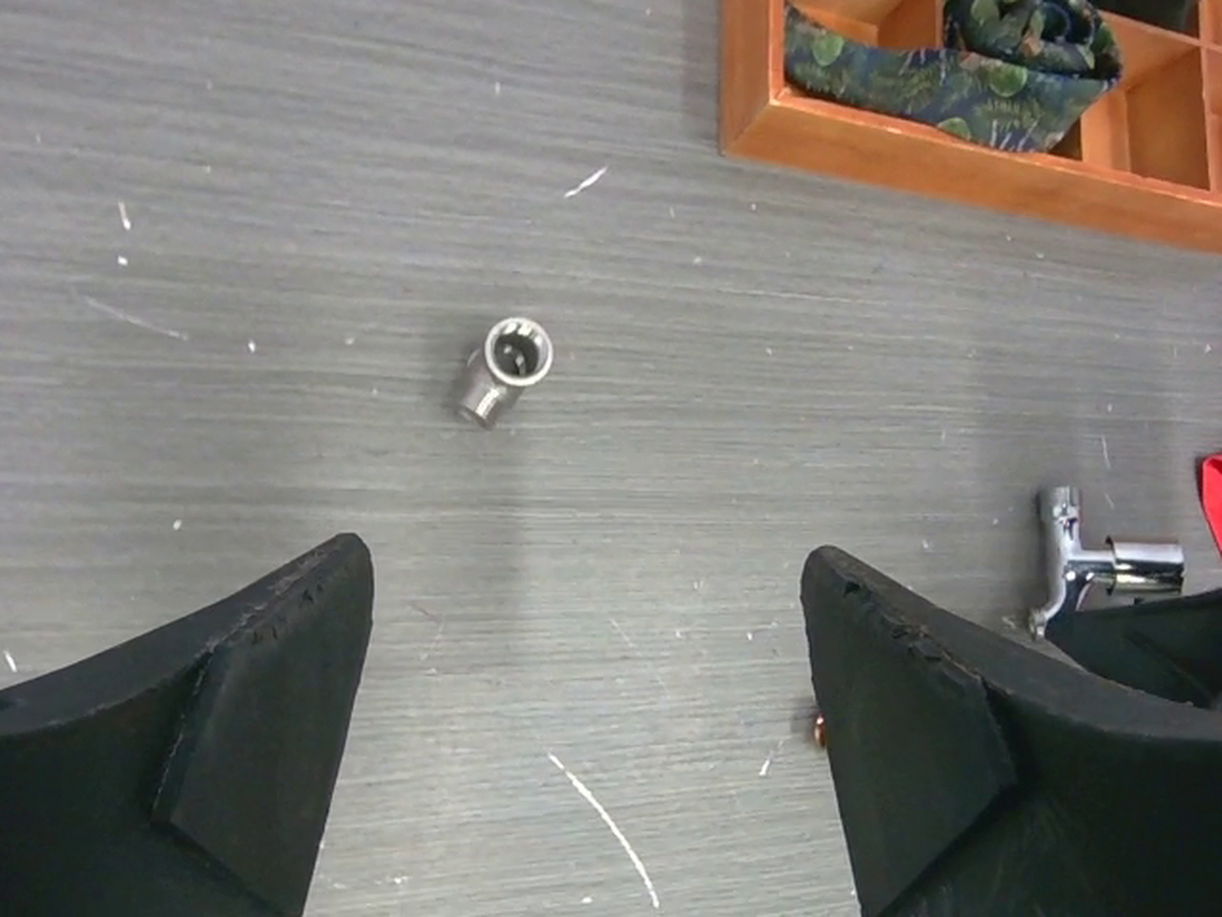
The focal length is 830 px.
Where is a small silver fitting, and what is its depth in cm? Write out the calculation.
Position in the image: (508, 363)
Opposite edges: (460, 411), (542, 329)
Span in pixels = sqrt((542 - 460)^2 + (411 - 329)^2) = 116 px
Real span: about 4.7 cm
Distance = focal length * real span / span in pixels = 830 * 4.7 / 116 = 33.6 cm
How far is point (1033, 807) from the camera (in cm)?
7.1
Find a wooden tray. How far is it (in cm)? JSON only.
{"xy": [1188, 163], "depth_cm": 43.5}
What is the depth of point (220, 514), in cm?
30.9
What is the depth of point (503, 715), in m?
0.33
